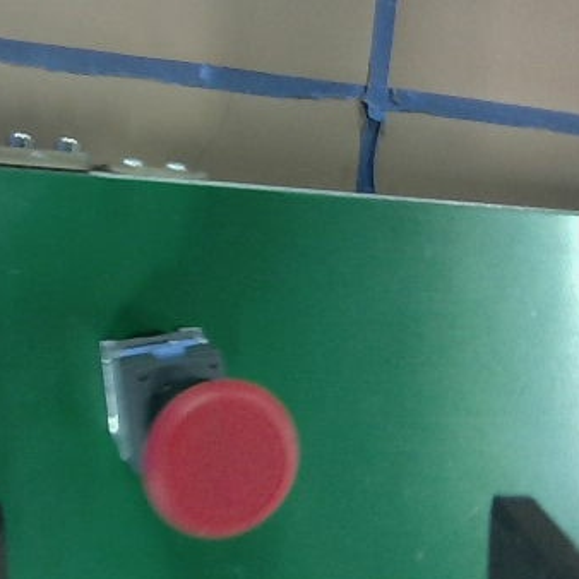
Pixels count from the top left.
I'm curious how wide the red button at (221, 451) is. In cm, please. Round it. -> The red button at (221, 451): about 4 cm.
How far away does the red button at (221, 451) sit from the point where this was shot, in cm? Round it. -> That's 21 cm.
